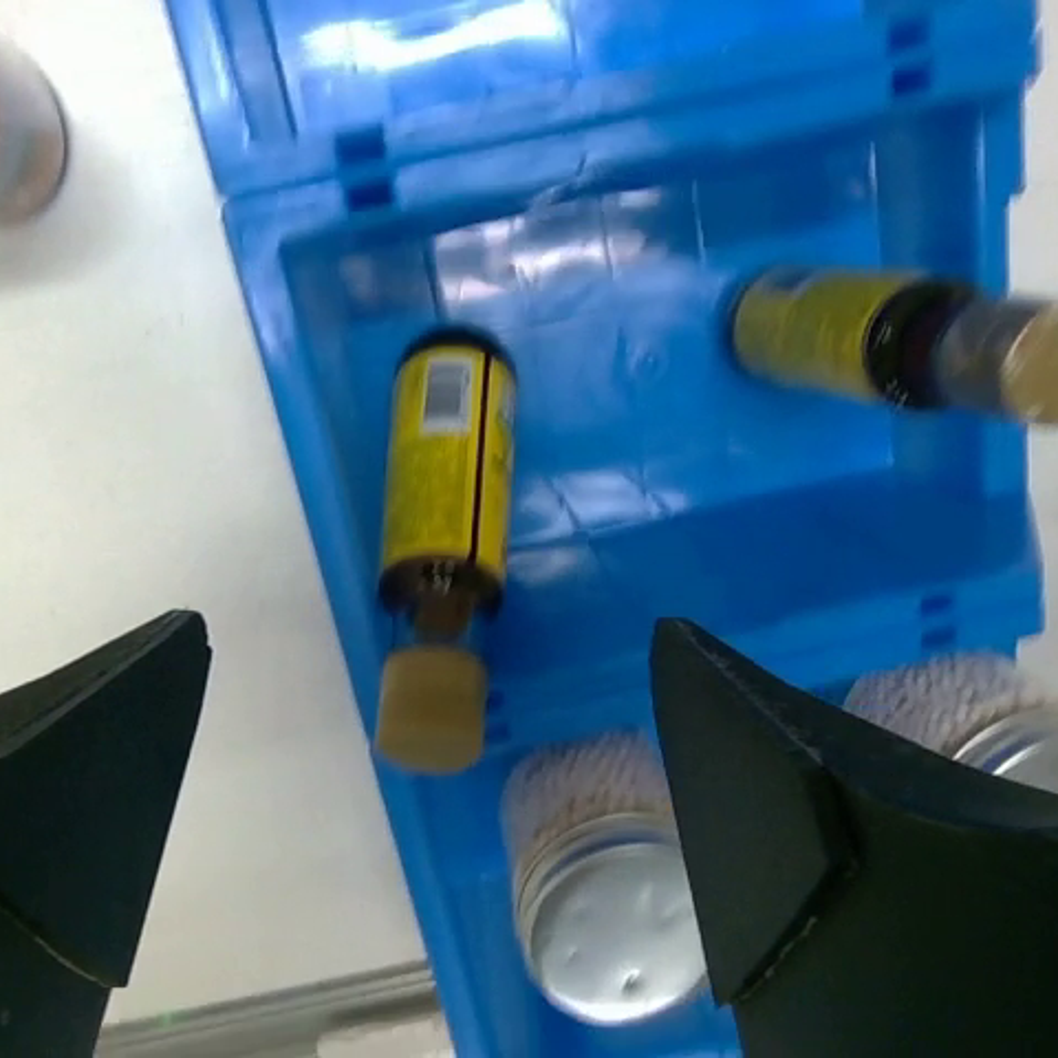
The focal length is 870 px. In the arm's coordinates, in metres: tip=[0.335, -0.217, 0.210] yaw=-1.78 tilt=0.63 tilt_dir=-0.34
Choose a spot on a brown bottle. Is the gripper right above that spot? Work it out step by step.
Brown bottle: at (448, 499)
Going straight down, the gripper lands at: (403, 498)
Offset right in the picture ≈ 0.012 m
Offset up in the picture ≈ 0.001 m
Picture right, in the arm's axes = (cos(yaw), sin(yaw)) = (cos(-1.78), sin(-1.78)) = (-0.208, -0.978)
Picture up, in the arm's axes = (-sin(yaw), cos(yaw)) = (0.978, -0.208)
Move = offset right × picture right + offset up × picture up = 0.012 × (-0.208, -0.978) + 0.001 × (0.978, -0.208) = (-0.002, -0.012) m
Target = tip + move = (0.335, -0.217) + (-0.002, -0.012) = (0.333, -0.229) m
Length of the move = √((-0.002)² + (-0.012)²) = 0.012 m
Lined up (within 0.02 m)? 0.012 < 0.02, so yes
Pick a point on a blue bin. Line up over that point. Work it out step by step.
Blue bin: at (325, 408)
Going straight down, the gripper lands at: (403, 498)
Offset right in the picture ≈ -0.021 m
Offset up in the picture ≈ 0.028 m
Picture right, in the arm's axes = (cos(yaw), sin(yaw)) = (cos(-1.78), sin(-1.78)) = (-0.208, -0.978)
Picture up, in the arm's axes = (-sin(yaw), cos(yaw)) = (0.978, -0.208)
Move = offset right × picture right + offset up × picture up = -0.021 × (-0.208, -0.978) + 0.028 × (0.978, -0.208) = (0.032, 0.015) m
Target = tip + move = (0.335, -0.217) + (0.032, 0.015) = (0.367, -0.202) m
Length of the move = √(0.032² + 0.015²) = 0.035 m
Lined up before moving (within 0.02 m)? 0.035 ≥ 0.02, so no
